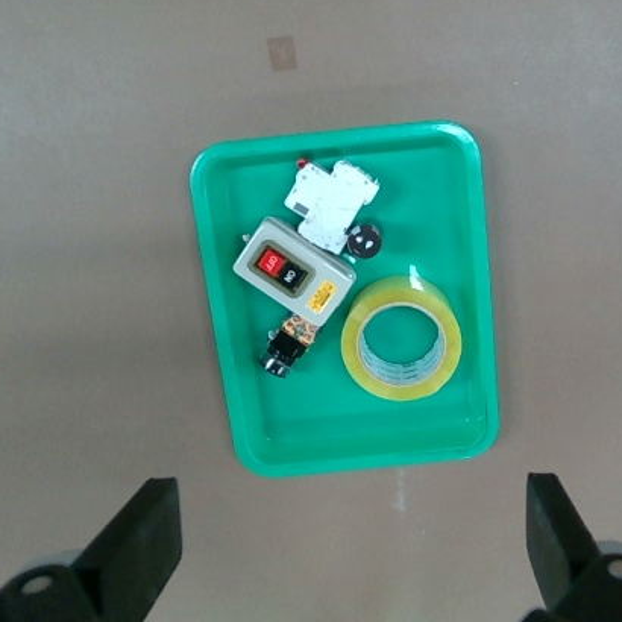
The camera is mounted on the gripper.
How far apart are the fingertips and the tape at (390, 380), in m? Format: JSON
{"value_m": 0.394}
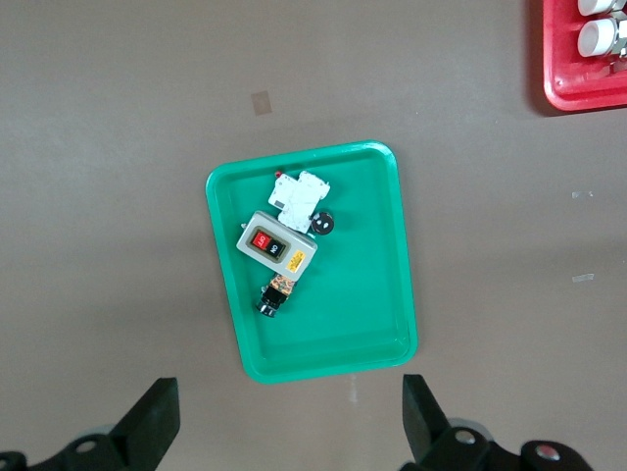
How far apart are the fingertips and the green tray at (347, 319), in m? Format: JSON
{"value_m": 0.424}
